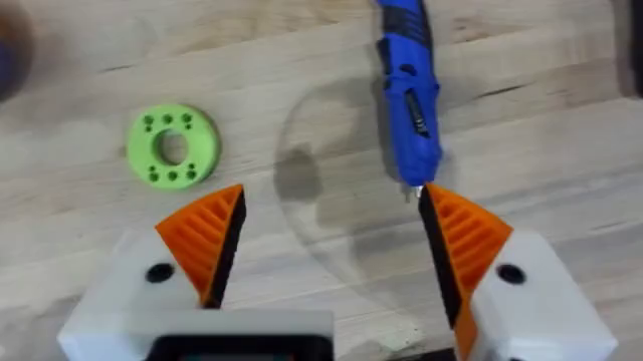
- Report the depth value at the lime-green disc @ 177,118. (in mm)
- approx. 370 mm
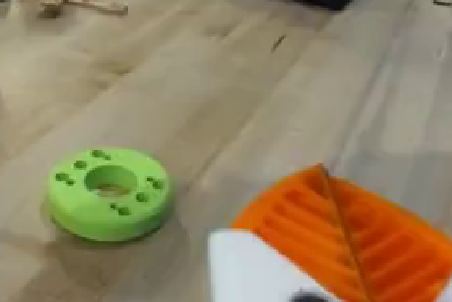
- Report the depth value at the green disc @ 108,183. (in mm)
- approx. 440 mm
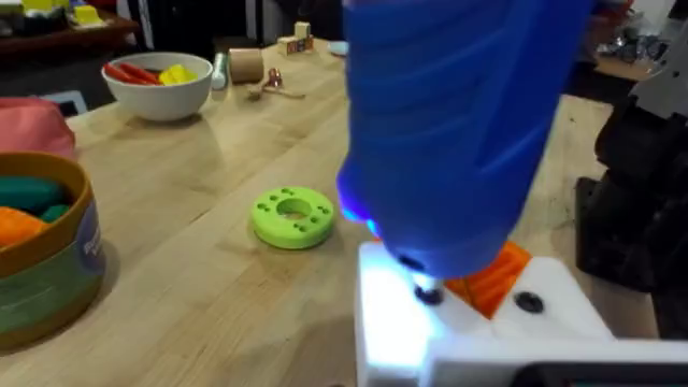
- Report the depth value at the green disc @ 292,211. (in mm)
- approx. 440 mm
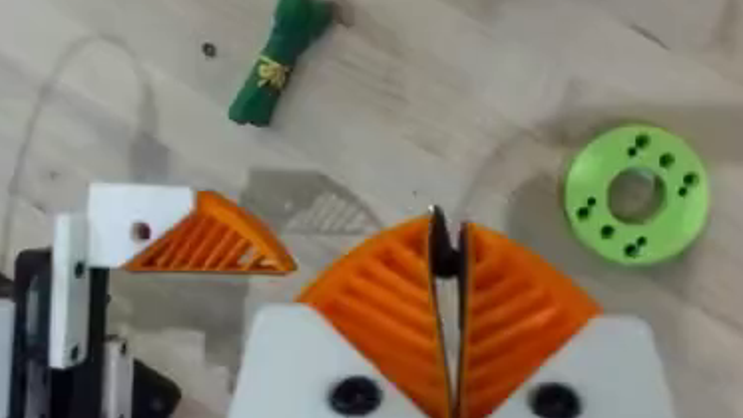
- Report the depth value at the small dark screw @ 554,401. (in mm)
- approx. 121 mm
